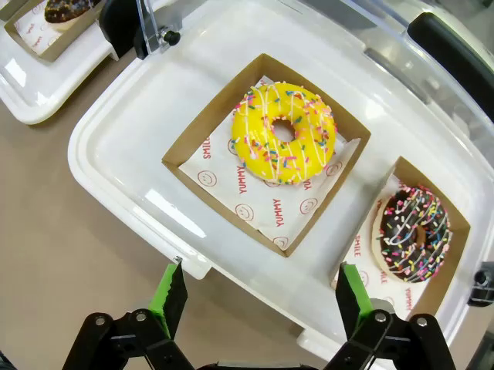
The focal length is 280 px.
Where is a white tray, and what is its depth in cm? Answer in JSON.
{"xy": [120, 139], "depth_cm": 23.5}
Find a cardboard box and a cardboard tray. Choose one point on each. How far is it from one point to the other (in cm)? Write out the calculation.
Cardboard box: at (263, 65), depth ≈ 24.9 cm
Cardboard tray: at (404, 169), depth ≈ 24.3 cm
Difference in the image plane ≈ 17.0 cm
Depth difference = 24.9 − 24.3 = 0.6 cm
Straight-line distance = √(difference in the image plane² + depth difference²) = √(17.0² + 0.6²) = 17.0 cm
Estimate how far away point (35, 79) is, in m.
0.24
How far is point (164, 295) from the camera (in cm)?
11.0
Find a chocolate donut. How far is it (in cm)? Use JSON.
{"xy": [412, 234], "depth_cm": 22.0}
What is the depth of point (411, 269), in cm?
21.5
